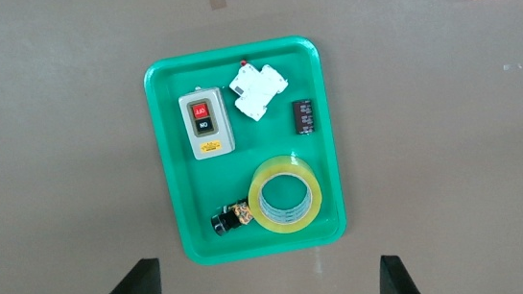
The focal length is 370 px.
How far to go forward till I'm level with the tape near 278,220?
About 0.402 metres.
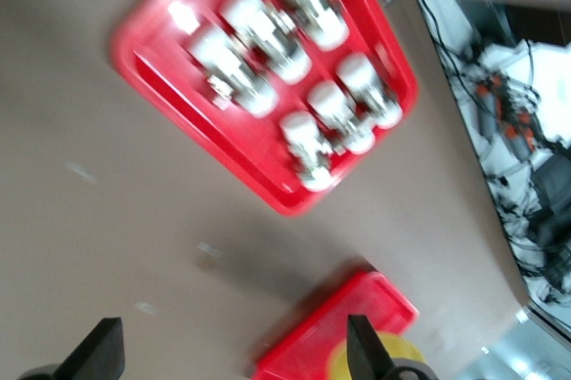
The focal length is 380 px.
How far to go forward till I'm level with the red tray near 153,59?
About 0.255 metres.
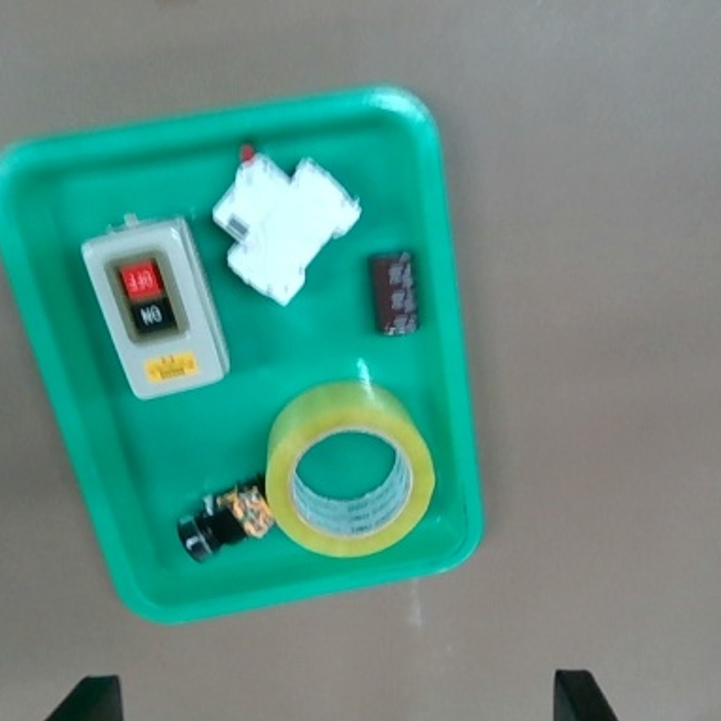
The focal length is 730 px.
How far to go forward till I'm level with the green tray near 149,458?
About 0.345 metres.
